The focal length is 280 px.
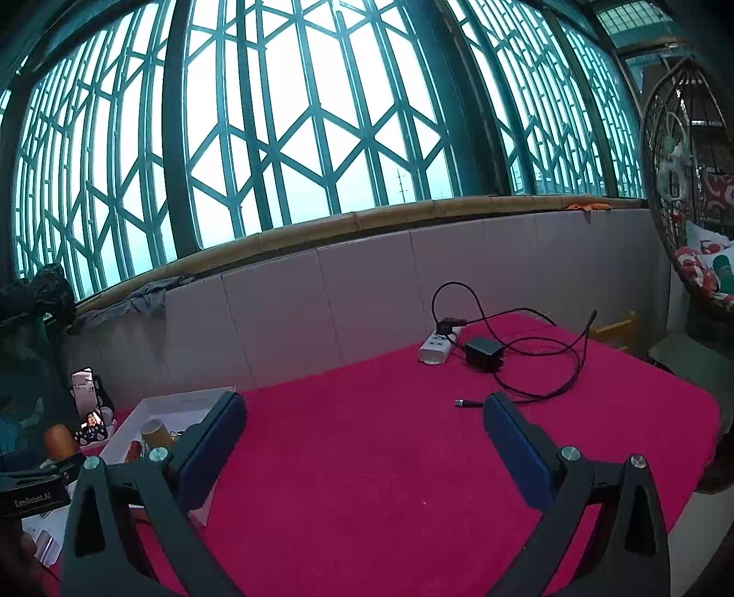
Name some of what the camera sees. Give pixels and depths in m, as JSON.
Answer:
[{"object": "box", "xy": [184, 407], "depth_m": 0.482}]

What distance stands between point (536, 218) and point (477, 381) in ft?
1.698

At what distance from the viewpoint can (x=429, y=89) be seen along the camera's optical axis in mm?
724

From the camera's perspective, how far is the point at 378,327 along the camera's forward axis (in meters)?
0.598

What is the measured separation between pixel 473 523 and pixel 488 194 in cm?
83.4

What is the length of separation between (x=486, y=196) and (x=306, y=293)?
0.520 meters

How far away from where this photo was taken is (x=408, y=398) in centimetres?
44.1

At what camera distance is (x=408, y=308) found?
1.987ft

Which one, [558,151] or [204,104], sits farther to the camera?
[558,151]

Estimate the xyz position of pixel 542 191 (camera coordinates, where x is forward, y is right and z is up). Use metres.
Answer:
(0.926, 0.736, 0.493)

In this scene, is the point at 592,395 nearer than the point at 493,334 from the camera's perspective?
Yes

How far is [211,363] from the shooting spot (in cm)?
52.8

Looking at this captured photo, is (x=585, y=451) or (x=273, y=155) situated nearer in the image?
(x=585, y=451)

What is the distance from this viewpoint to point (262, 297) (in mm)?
528

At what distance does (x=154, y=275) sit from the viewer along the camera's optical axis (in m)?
0.484

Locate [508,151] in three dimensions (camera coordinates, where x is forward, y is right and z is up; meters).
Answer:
(0.811, 0.523, 0.575)

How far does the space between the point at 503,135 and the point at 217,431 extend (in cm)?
112.8

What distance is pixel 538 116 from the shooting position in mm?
854
